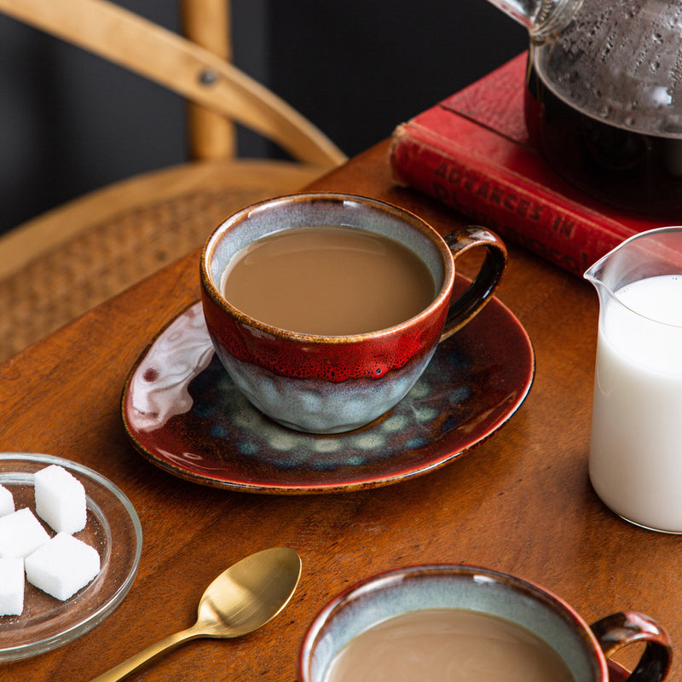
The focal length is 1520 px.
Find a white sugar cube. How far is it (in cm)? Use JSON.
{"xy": [62, 566], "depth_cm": 49.9}
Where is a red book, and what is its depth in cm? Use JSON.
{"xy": [505, 175], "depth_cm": 66.2}
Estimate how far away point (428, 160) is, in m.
0.682
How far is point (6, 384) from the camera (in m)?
0.590
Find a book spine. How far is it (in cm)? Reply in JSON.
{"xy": [505, 201], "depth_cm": 65.8}
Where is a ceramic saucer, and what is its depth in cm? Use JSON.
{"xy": [302, 462], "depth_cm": 53.7}
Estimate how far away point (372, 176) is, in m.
0.721
